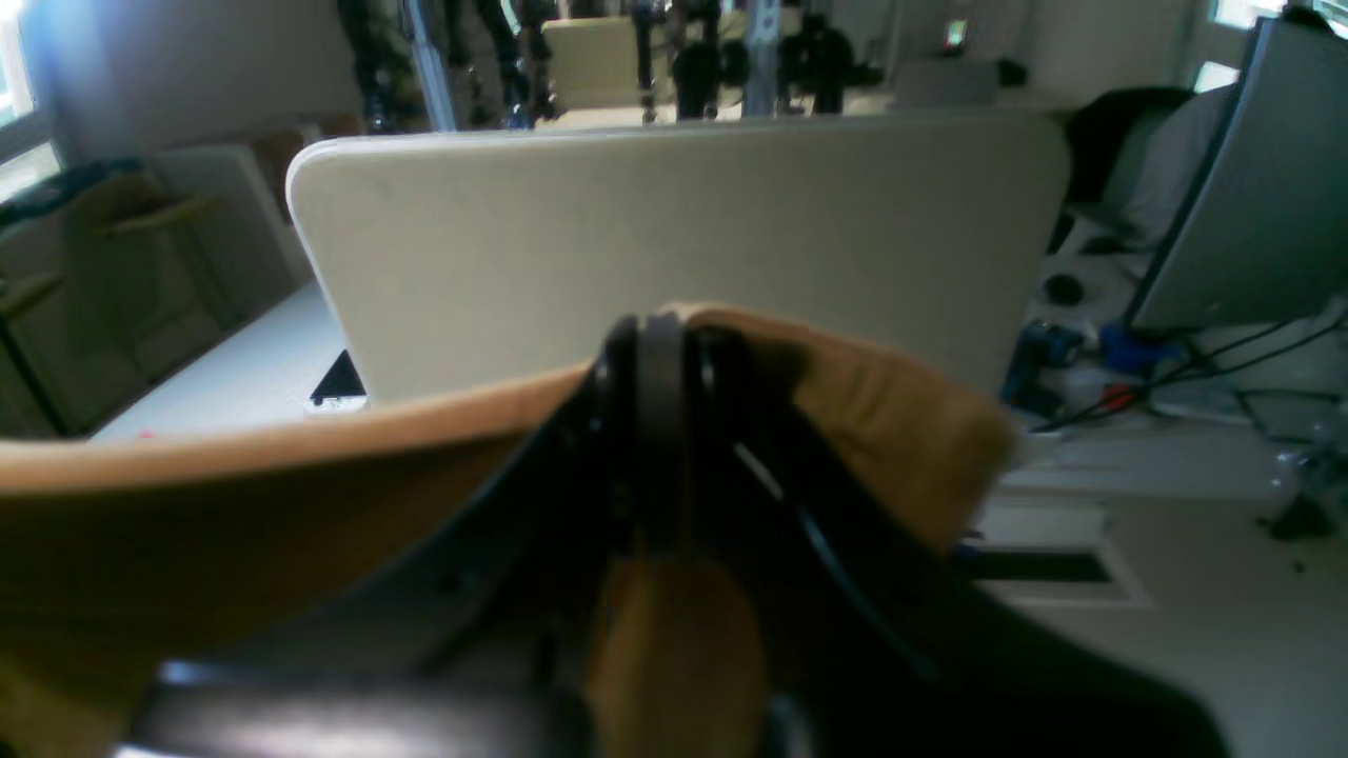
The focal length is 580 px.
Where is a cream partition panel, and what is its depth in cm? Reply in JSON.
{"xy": [686, 221], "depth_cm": 55.3}
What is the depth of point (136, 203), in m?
1.871
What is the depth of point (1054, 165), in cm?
51.6
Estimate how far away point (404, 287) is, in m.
0.606
